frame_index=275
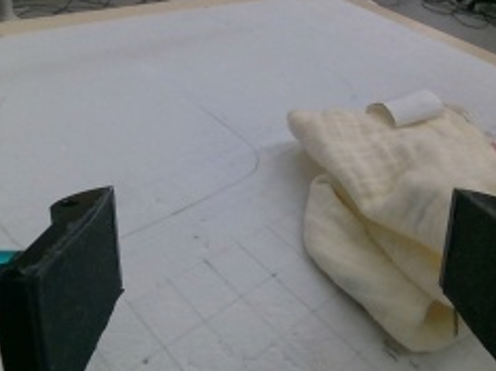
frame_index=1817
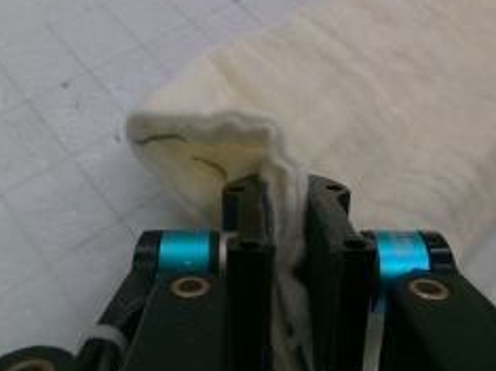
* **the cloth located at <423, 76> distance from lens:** 15.4 centimeters
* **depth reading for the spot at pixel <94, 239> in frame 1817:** 11.2 centimeters
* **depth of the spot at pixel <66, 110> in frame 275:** 27.9 centimeters
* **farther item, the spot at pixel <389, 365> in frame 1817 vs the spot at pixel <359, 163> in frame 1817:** the spot at pixel <359, 163> in frame 1817
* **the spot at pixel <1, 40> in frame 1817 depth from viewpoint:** 14.2 centimeters
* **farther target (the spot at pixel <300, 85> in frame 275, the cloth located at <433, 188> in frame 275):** the spot at pixel <300, 85> in frame 275
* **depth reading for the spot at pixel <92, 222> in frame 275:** 8.5 centimeters
